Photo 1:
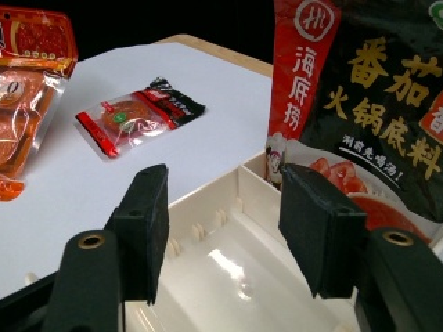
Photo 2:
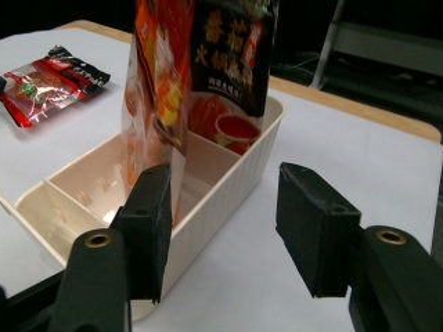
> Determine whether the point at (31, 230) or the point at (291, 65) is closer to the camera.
point at (31, 230)
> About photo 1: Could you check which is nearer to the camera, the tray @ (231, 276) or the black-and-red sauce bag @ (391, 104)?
black-and-red sauce bag
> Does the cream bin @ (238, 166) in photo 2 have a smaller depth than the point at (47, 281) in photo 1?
nope
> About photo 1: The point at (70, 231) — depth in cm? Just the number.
27.2
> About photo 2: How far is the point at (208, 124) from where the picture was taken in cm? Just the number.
29.3
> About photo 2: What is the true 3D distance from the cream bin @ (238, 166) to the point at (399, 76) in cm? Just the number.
211.8
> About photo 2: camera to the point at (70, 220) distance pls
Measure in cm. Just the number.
26.0
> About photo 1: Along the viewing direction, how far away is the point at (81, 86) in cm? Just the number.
48.5
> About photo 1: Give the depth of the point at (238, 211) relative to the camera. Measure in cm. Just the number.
28.1
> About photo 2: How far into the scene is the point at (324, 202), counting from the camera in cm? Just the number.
7.7
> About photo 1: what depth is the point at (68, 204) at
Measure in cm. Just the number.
29.7
